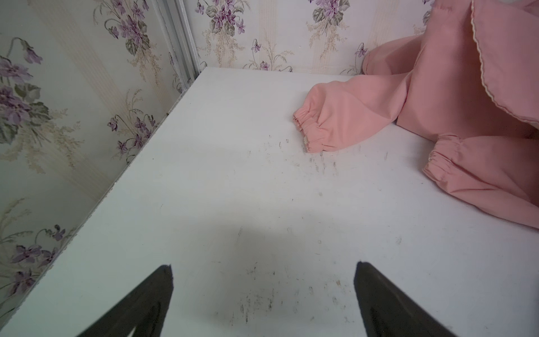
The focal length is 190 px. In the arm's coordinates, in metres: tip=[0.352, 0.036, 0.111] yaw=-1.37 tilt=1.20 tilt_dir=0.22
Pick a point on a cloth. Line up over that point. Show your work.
Cloth: pixel (452, 81)
Spot straight below the gripper: (271, 308)
Error right in the image ≈ 0.245 m
Error up in the image ≈ 0.212 m
Image right, in the arm's axes = (cos(yaw), sin(yaw)) = (cos(-1.37), sin(-1.37)) = (0.199, -0.980)
Image up, in the arm's axes = (-sin(yaw), cos(yaw)) = (0.980, 0.199)
Move = error right × image right + error up × image up = 0.245 × (0.199, -0.980) + 0.212 × (0.980, 0.199) = (0.257, -0.198) m
Target = tip + move = (0.352, 0.036) + (0.257, -0.198) = (0.609, -0.162) m
Length of the move = √(0.257² + (-0.198)²) = 0.324 m
Lined up before moving (within 0.02 m)? 0.324 ≥ 0.02, so no
